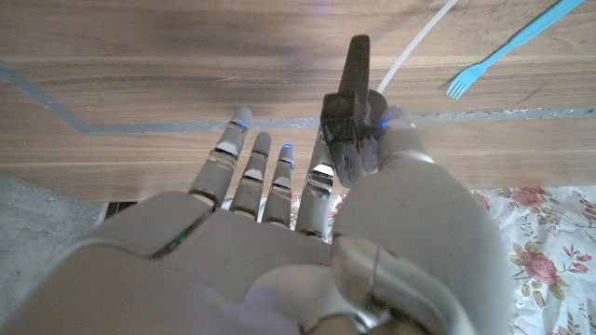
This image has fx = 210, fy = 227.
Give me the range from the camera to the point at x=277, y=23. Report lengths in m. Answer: about 0.161 m
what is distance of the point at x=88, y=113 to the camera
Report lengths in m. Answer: about 0.232 m
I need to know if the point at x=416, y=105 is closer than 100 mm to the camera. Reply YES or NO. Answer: NO
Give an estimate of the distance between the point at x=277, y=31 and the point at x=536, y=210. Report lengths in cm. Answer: about 67.1 cm
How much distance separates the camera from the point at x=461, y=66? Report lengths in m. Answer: about 0.202 m
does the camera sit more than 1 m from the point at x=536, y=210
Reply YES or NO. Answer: NO
